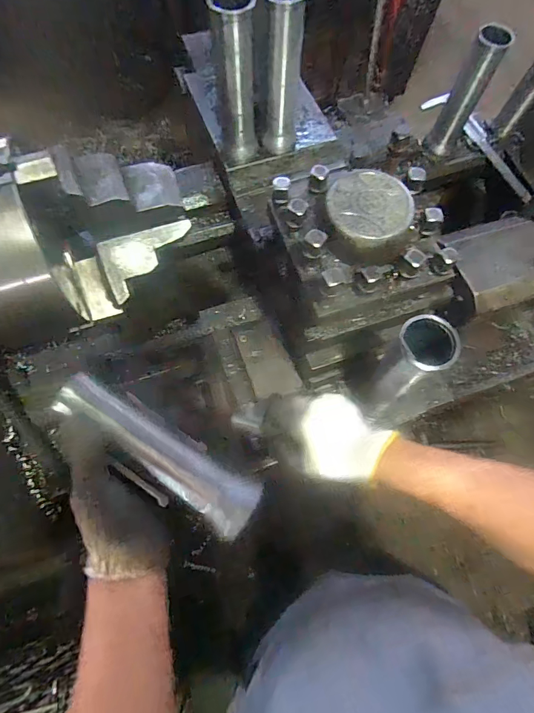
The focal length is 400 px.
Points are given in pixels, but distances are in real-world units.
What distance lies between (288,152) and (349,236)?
326mm

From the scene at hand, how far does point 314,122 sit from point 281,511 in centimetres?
100.8

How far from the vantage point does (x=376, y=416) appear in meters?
0.505

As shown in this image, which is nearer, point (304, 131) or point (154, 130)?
point (304, 131)

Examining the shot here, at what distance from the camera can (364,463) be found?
39.8cm

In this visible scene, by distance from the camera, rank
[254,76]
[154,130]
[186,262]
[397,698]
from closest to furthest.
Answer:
[397,698]
[254,76]
[186,262]
[154,130]

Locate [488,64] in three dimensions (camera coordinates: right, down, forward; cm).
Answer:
(32.5, -42.7, 58.1)

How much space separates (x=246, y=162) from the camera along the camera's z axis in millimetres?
597

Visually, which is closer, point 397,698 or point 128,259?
point 397,698

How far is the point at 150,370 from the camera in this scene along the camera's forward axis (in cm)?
55.6

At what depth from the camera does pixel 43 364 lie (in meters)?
0.621

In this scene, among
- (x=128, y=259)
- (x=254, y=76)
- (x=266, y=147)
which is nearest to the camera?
(x=128, y=259)

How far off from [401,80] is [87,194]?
70.27 inches

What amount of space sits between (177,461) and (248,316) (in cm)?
29.8

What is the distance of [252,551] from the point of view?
1.152 m

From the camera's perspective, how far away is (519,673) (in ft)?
0.755

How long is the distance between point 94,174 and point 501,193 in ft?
2.541

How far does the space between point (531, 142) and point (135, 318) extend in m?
0.805

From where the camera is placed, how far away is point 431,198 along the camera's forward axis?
2.550 feet

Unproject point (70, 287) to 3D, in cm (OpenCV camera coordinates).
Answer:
(-21.3, -7.5, 43.1)

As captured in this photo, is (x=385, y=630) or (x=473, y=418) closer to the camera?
(x=385, y=630)

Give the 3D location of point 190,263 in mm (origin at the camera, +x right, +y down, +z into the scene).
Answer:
(-134, -163, 697)

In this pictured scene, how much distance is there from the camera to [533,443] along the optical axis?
140.7 centimetres
